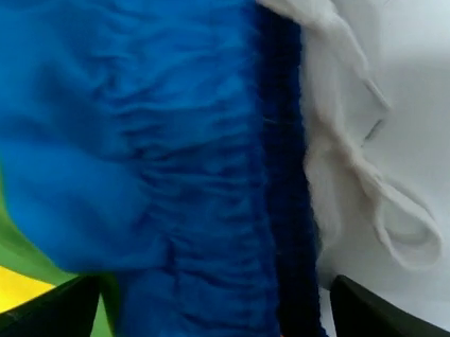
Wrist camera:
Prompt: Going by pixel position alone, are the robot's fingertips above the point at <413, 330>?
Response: Yes.

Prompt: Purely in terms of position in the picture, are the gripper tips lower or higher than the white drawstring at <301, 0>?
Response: The gripper tips are lower in the picture.

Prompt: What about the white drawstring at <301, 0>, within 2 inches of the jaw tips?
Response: no

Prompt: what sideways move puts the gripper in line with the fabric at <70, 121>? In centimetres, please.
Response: Estimate: 3.9 centimetres left.

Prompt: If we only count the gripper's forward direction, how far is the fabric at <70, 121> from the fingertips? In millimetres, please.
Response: 16 millimetres forward.

